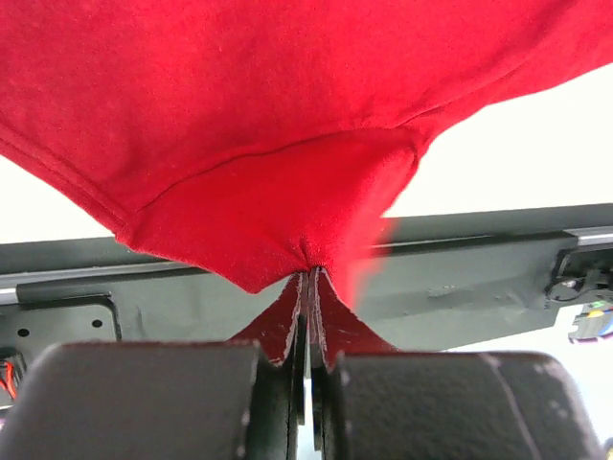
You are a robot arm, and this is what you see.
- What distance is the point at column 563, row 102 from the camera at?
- In this image, the depth of the point at column 563, row 102 is roughly 31.3cm.
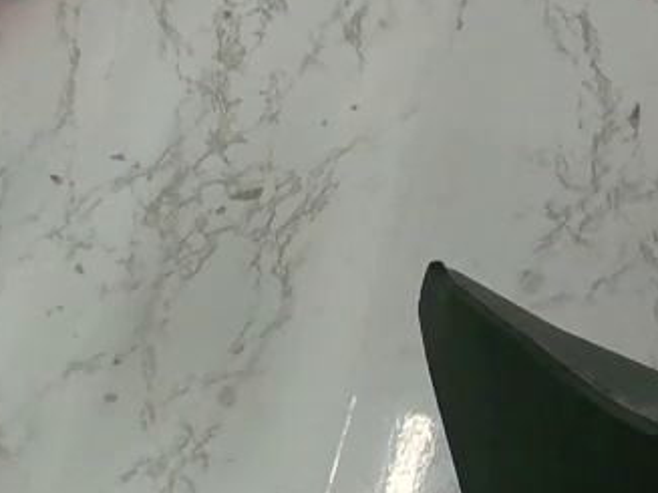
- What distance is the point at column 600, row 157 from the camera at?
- In this image, the depth of the point at column 600, row 157 is roughly 44.9cm.
